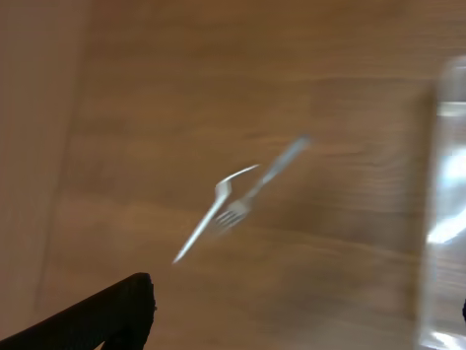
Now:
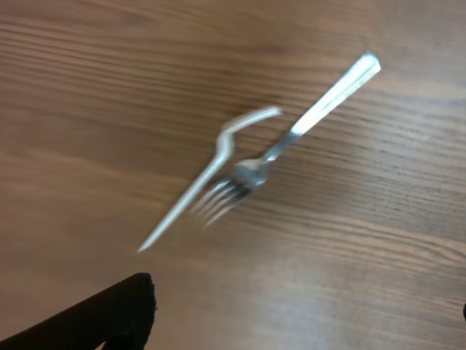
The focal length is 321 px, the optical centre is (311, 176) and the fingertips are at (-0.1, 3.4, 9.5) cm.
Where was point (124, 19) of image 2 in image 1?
[178, 128]
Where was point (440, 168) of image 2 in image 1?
[356, 195]
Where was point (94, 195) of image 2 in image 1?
[152, 225]
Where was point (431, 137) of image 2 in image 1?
[346, 176]
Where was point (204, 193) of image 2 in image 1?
[213, 221]
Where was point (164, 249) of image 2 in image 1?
[189, 260]
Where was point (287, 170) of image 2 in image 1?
[261, 204]
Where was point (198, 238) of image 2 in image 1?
[209, 251]
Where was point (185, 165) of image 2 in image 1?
[203, 204]
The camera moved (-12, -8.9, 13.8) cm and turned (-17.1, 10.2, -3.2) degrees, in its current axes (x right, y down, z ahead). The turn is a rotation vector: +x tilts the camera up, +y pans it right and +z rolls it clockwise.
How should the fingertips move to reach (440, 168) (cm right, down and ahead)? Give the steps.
In image 1: (356, 195)
Lens distortion: small
Corrected for the turn = (356, 195) rotated by (17.1, -10.2, 3.2) degrees = (300, 99)
Shift in x = 300 - 440 = -140 px
Pixels from centre = 300 - 311 = -11 px
Depth = (focal length * move right - pixels from centre * move ahead) / shift = (321 * (-12) - (-11) * 13.8) / (-140) = (-3852 - (-151.8)) / (-140) = -3700.2 / (-140) = 26.4 cm
Right of the camera = (x - centre x) * depth / focal length = (440 - 311) * 26.4 / 321 = 10.6 cm
Down from the camera = (y - centre y) * depth / focal length = (168 - 176) * 26.4 / 321 = -0.7 cm
From the fingertips = (right, down, depth) - fingertips = (10.6, -0.7, 26.4) - (-0.1, 3.4, 9.5) = (10.7, -4.1, 16.9) cm
Between the fingers? no
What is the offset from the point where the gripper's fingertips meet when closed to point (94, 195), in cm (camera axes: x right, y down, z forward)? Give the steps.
In image 1: (152, 225)
Lens distortion: small
Corrected for the turn = (152, 225) rotated by (17.1, -10.2, 3.2) degrees = (72, 117)
Shift in y = 117 - 195 = -78 px
Pixels from centre = 117 - 176 = -59 px
Depth = (focal length * move down - pixels from centre * move ahead) / shift = (321 * (-8.9) - (-59) * 13.8) / (-78) = (-2856.9 - (-814.2)) / (-78) = -2042.7 / (-78) = 26.2 cm
Right of the camera ≈ -17.9 cm
Down from the camera ≈ 1.6 cm
From the fingertips = (right, down, depth) - fingertips = (-17.9, 1.6, 26.2) - (-0.1, 3.4, 9.5) = (-17.8, -1.8, 16.7) cm
Between the fingers? no
